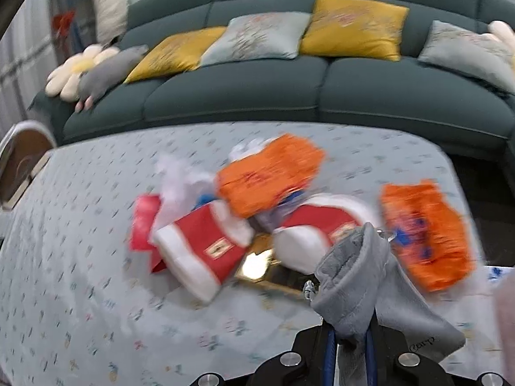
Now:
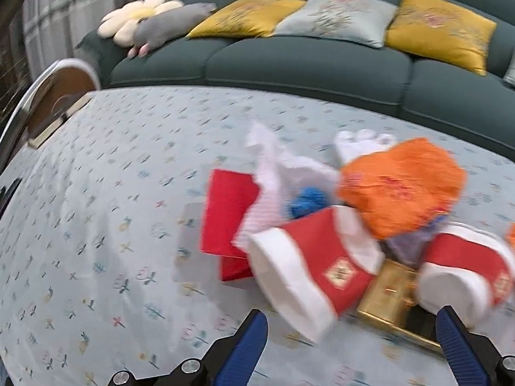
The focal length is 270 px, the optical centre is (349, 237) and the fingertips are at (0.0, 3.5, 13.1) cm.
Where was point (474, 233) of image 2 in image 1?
[329, 199]
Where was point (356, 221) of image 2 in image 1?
[227, 209]
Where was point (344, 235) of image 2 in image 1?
[220, 221]
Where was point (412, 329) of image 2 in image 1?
[278, 283]
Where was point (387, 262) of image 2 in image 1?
[258, 236]
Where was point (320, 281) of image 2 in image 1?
[202, 257]
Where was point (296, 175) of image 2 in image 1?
[197, 188]
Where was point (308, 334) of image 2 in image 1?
[201, 297]
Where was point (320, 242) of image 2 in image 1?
[201, 229]
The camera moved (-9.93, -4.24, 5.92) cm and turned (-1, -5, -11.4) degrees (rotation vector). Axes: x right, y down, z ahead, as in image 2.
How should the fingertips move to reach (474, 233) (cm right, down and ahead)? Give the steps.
In image 1: (329, 199)
Lens distortion: too large to triangulate
Depth ≈ 22.2 cm
Right of the camera ≈ 11.0 cm
Down from the camera ≈ -0.4 cm
From the fingertips = (right, down, depth) − fingertips = (11.0, -0.4, 22.2) − (0.0, 3.5, 13.1) = (11.0, -3.9, 9.1) cm
Is that point where the fingertips would close? no
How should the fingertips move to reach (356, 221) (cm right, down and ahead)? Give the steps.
In image 1: (227, 209)
Lens distortion: too large to triangulate
Depth ≈ 20.8 cm
Right of the camera = (x − centre x) × depth ÷ focal length = (356 − 349) × 20.8 ÷ 270 = 0.5 cm
Down from the camera = (y − centre y) × depth ÷ focal length = (221 − 237) × 20.8 ÷ 270 = -1.2 cm
From the fingertips = (right, down, depth) − fingertips = (0.5, -1.2, 20.8) − (0.0, 3.5, 13.1) = (0.5, -4.7, 7.7) cm
Is that point where the fingertips would close? no
